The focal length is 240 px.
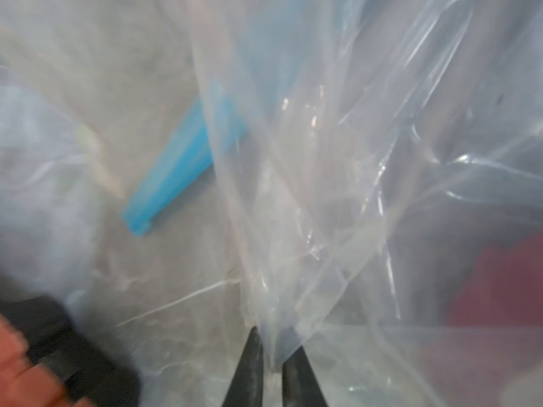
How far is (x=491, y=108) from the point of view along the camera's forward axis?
0.090 metres

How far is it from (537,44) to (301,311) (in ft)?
0.431

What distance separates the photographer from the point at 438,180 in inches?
3.82

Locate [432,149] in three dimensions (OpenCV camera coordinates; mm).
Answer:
(64, -20, 96)

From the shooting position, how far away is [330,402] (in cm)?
11.8

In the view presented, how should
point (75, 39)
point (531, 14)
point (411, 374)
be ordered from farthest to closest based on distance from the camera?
point (75, 39) → point (411, 374) → point (531, 14)

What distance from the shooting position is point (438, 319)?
0.336 ft

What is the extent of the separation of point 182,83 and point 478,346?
6.65 inches

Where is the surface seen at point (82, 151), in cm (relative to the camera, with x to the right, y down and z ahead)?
(-10.6, -2.7, 13.7)

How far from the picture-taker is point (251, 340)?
0.276ft

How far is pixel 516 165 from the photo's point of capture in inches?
3.56

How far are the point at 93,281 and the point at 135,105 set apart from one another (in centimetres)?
10.0

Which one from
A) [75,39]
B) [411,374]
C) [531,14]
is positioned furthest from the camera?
[75,39]

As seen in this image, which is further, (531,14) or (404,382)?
(404,382)

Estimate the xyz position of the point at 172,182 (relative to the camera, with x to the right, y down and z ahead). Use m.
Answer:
(-0.047, -0.009, 0.115)

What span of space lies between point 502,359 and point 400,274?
0.049m

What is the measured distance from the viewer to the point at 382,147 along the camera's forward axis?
101 mm

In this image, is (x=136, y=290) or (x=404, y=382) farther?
(x=136, y=290)

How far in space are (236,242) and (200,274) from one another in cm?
2.6

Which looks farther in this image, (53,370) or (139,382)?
(139,382)

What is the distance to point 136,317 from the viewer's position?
5.53 inches

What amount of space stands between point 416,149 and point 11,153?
22.4 centimetres

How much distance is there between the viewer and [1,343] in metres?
0.116
